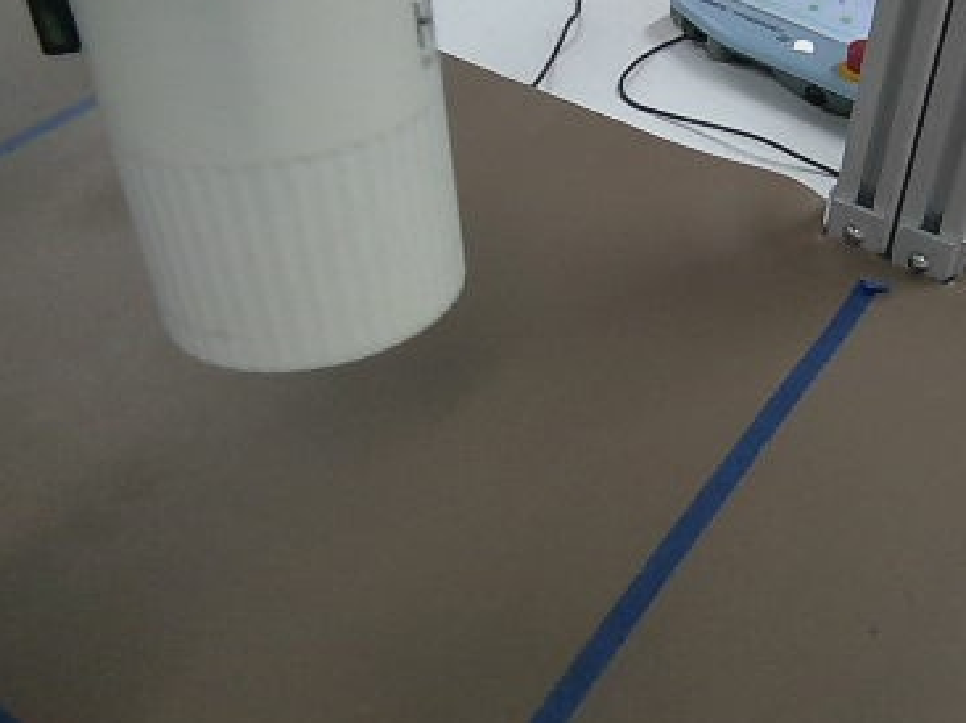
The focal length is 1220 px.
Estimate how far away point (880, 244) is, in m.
0.565
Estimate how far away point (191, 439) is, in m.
0.465
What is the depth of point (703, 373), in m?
0.510
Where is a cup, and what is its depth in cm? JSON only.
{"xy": [254, 27], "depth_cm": 30.5}
